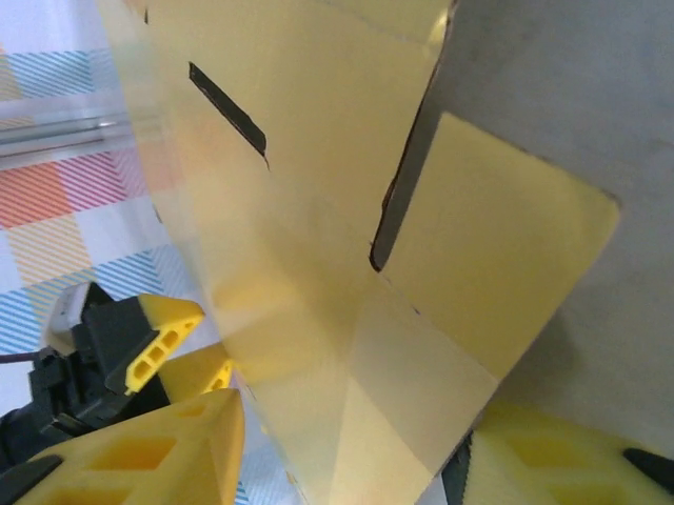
How far is the spot at pixel (200, 184) from where the picture was taken (m)? Answer in a sentence.

It's 0.218 m away.

Less than 0.1 m between the lens and the spot at pixel (510, 155)? Return a boolean.

True

Can you tell me which is farther away, the spot at pixel (504, 311) or the spot at pixel (299, 179)? Tell me briefly.

the spot at pixel (299, 179)

